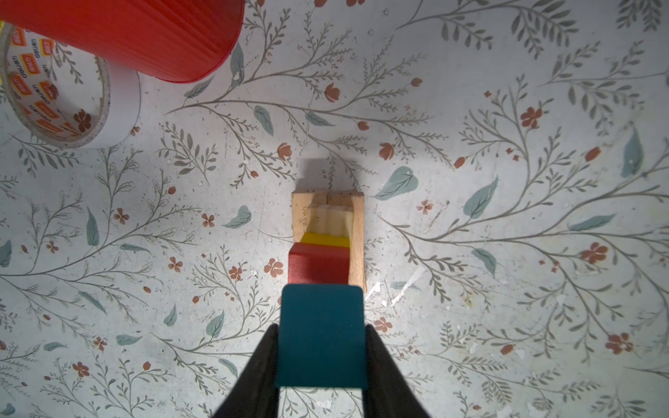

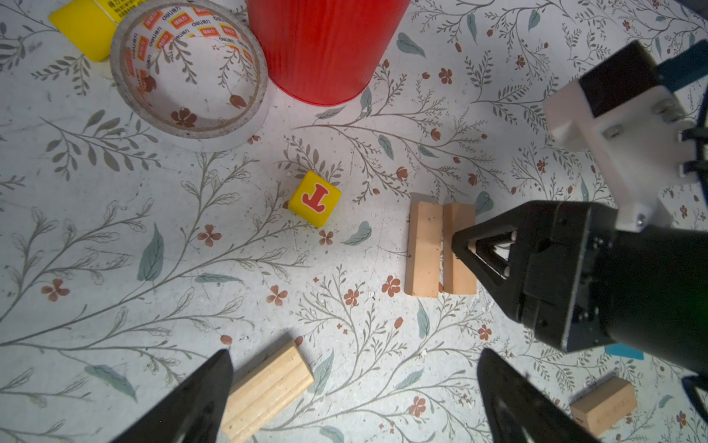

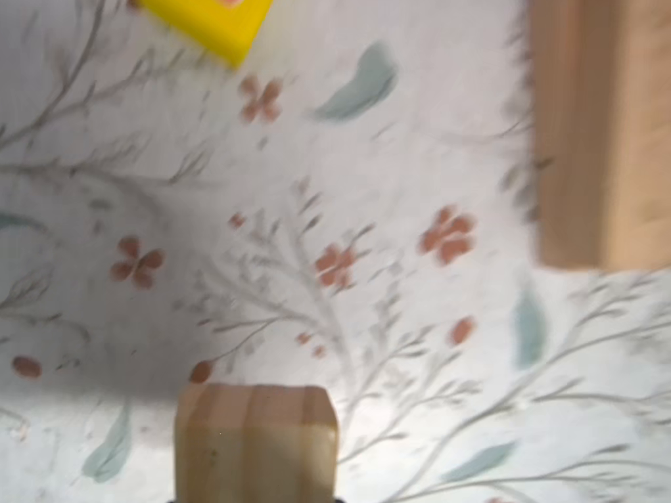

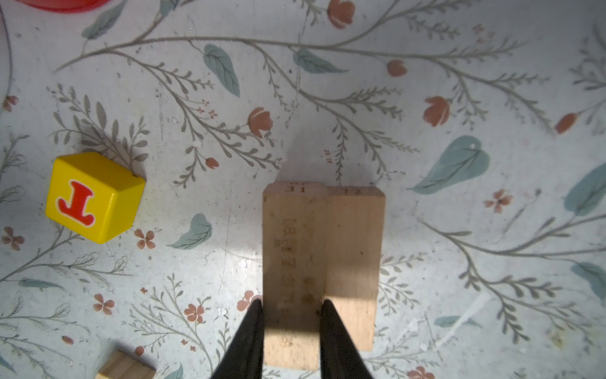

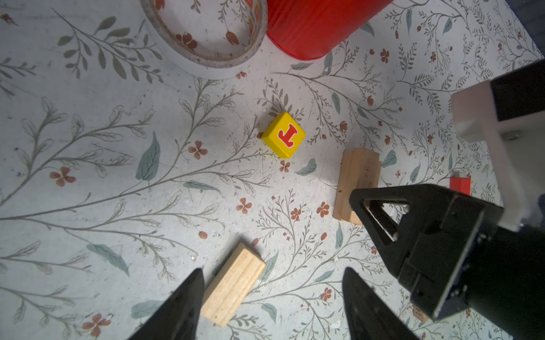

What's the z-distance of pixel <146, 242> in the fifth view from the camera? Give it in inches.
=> 6.0 in.
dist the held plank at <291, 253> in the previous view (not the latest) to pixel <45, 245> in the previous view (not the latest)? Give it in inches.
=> 6.0 in.
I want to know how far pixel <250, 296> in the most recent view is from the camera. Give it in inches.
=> 7.5 in.
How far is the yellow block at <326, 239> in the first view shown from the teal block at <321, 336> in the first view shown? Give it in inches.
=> 2.4 in.
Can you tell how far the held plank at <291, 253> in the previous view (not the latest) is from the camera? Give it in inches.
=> 3.3 in.
